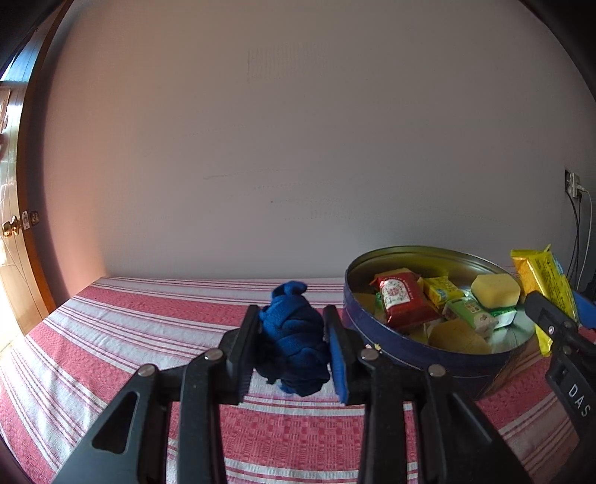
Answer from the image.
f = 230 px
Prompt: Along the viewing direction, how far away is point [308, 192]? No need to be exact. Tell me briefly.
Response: Relative to the camera, point [308, 192] sits at a depth of 37 cm.

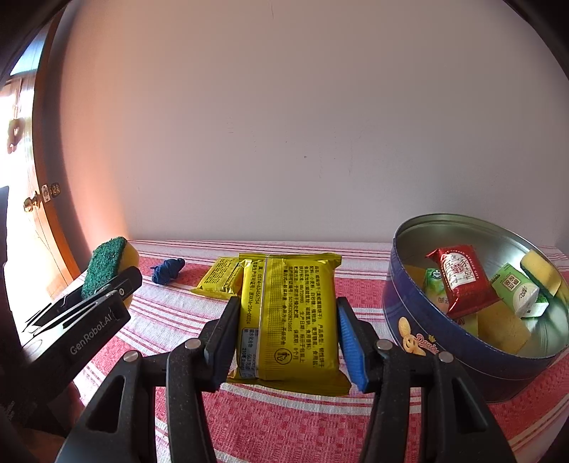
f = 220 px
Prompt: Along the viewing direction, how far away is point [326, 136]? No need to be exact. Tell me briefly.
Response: Relative to the camera, point [326, 136] sits at a depth of 28 cm.

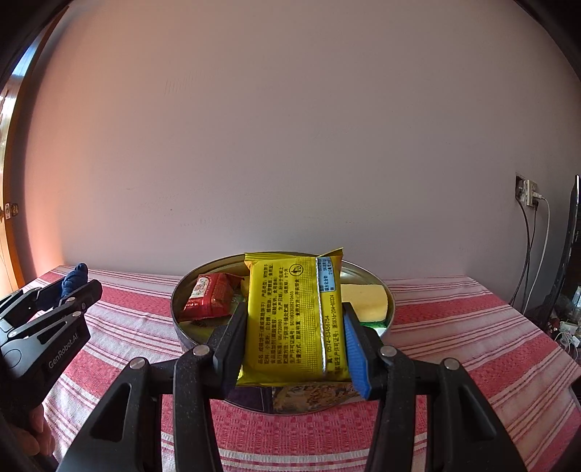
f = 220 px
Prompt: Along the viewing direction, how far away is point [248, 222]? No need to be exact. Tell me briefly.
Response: Relative to the camera, point [248, 222] sits at a depth of 41 cm.

